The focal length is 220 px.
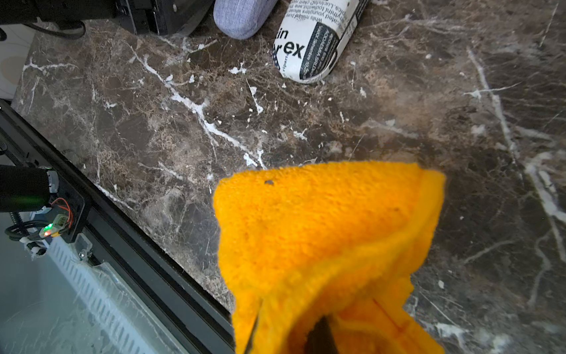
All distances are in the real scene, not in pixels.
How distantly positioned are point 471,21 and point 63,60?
0.593 metres

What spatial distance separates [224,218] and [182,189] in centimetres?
19.5

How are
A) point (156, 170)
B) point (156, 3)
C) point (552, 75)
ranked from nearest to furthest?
point (552, 75) < point (156, 3) < point (156, 170)

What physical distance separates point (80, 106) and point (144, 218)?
232mm

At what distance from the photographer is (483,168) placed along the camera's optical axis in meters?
0.161

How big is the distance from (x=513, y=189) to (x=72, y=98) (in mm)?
581

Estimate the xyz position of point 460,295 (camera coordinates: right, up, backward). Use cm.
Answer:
(13.1, -8.2, -16.1)

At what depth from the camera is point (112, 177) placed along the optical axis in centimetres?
32.7

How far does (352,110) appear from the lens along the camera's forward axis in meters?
0.201

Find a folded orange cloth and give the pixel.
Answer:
(328,235)

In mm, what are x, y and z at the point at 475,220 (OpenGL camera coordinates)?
(143, -30, -161)

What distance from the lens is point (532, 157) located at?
150mm

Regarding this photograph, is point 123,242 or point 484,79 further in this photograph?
point 123,242

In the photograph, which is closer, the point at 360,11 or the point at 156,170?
the point at 360,11

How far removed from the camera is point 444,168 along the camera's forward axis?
170 mm

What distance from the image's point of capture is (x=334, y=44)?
186 mm

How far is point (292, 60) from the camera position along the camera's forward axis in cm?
19.2

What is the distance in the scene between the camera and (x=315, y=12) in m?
0.182
